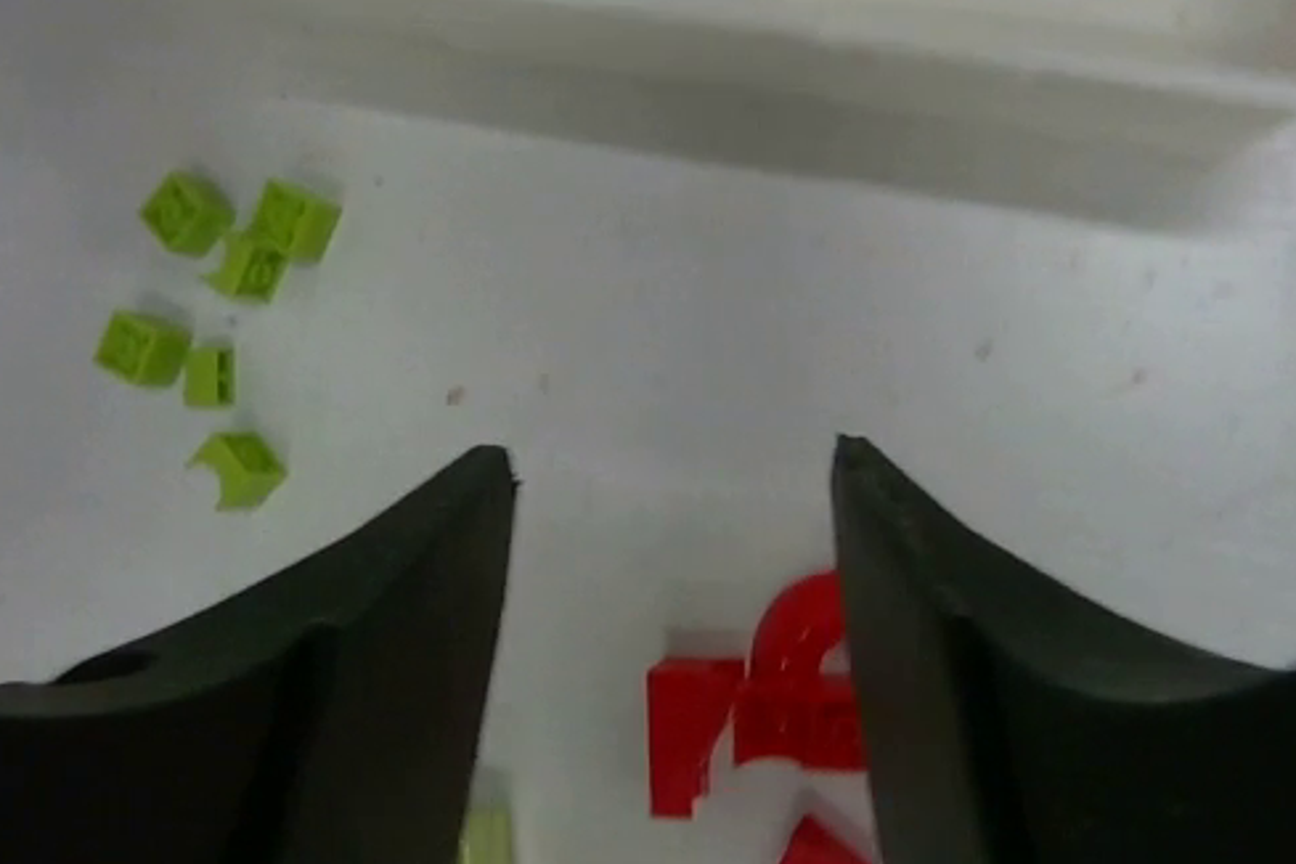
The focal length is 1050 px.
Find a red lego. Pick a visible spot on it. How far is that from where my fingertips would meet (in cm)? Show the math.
Where the fingertips would meet: pixel (670, 464), depth ≈ 14.9 cm
Red lego: pixel (687, 698), depth ≈ 22.6 cm
Forward = object depth − fingertip depth = 22.6 − 14.9 = 7.7 cm
Right of the fingertips ≈ 0.1 cm
Down from the fingertips ≈ 6.1 cm
Distance = √(forward² + right² + down²) = √(7.7² + 0.1² + 6.1²) = 9.8 cm
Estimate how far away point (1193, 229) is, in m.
0.22
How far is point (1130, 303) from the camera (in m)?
0.23
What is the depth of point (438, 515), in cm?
11.3
